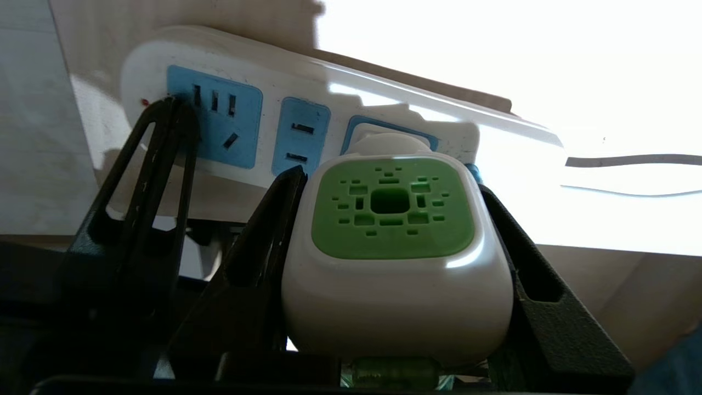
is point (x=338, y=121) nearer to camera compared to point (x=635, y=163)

Yes

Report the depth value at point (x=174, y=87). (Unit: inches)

5.8 inches

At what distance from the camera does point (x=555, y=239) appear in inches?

8.6 inches

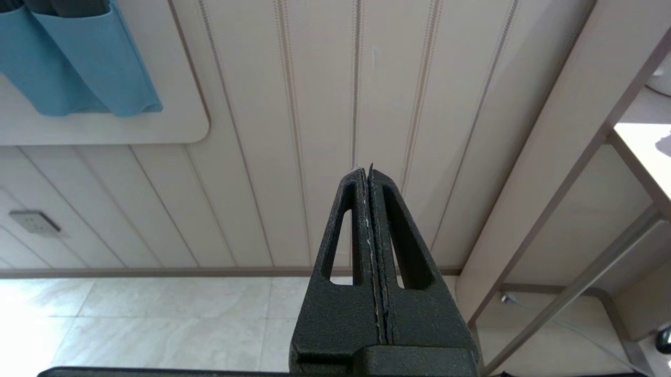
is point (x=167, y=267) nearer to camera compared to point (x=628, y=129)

No

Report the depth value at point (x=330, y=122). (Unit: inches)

27.8 inches

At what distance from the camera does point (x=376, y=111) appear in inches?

27.0 inches

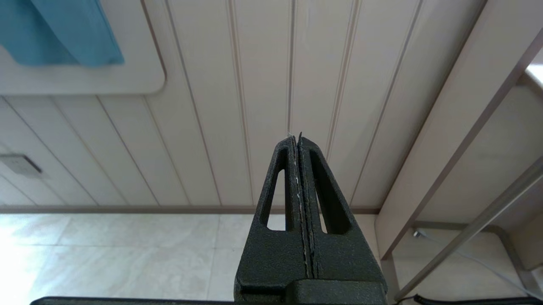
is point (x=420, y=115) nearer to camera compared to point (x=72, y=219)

Yes

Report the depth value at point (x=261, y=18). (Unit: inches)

22.1 inches

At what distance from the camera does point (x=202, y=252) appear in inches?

38.5 inches

